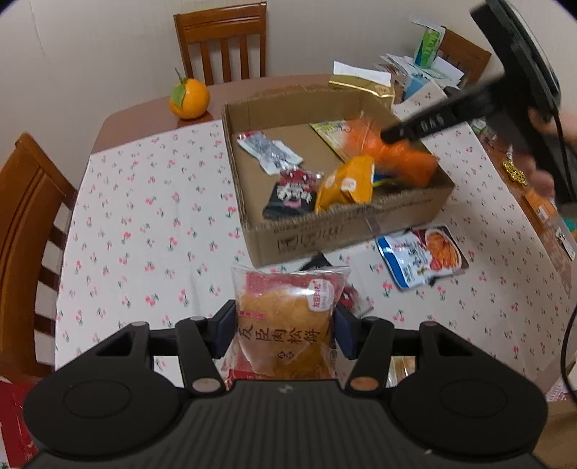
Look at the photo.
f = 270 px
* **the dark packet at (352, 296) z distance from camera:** 270 mm
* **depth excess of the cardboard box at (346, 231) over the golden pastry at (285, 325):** 149 mm
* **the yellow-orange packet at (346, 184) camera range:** 274 mm
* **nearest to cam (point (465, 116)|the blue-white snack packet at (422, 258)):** point (465, 116)
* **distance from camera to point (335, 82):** 453 mm
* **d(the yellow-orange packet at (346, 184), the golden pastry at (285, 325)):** 185 mm
